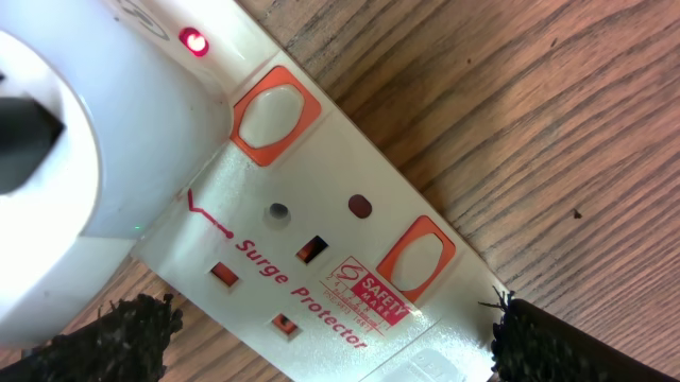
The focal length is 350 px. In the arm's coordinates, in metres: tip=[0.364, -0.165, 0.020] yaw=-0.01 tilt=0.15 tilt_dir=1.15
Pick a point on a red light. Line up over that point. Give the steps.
Red light: at (192, 38)
Spot straight below the gripper: (336, 315)
Gap right in the picture ≈ -0.032 m
Gap up in the picture ≈ 0.071 m
Picture right, in the arm's axes = (cos(yaw), sin(yaw)) = (cos(-0.01), sin(-0.01)) = (1.000, -0.010)
Picture up, in the arm's axes = (-sin(yaw), cos(yaw)) = (0.010, 1.000)
Move = gap right × picture right + gap up × picture up = -0.032 × (1.000, -0.010) + 0.071 × (0.010, 1.000) = (-0.031, 0.071) m
New position = tip + move = (0.364, -0.165) + (-0.031, 0.071) = (0.333, -0.094) m
Distance to move = √((-0.031)² + 0.071²) = 0.077 m
Lined up to begin with (within 0.02 m)? 0.077 ≥ 0.02, so no
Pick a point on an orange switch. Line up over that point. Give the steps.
Orange switch: at (417, 259)
Spot straight below the gripper: (336, 315)
Gap right in the picture ≈ 0.022 m
Gap up in the picture ≈ 0.015 m
Picture right, in the arm's axes = (cos(yaw), sin(yaw)) = (cos(-0.01), sin(-0.01)) = (1.000, -0.010)
Picture up, in the arm's axes = (-sin(yaw), cos(yaw)) = (0.010, 1.000)
Move = gap right × picture right + gap up × picture up = 0.022 × (1.000, -0.010) + 0.015 × (0.010, 1.000) = (0.022, 0.015) m
New position = tip + move = (0.364, -0.165) + (0.022, 0.015) = (0.386, -0.150) m
Distance to move = √(0.022² + 0.015²) = 0.027 m
Lined up to begin with (within 0.02 m)? 0.027 ≥ 0.02, so no
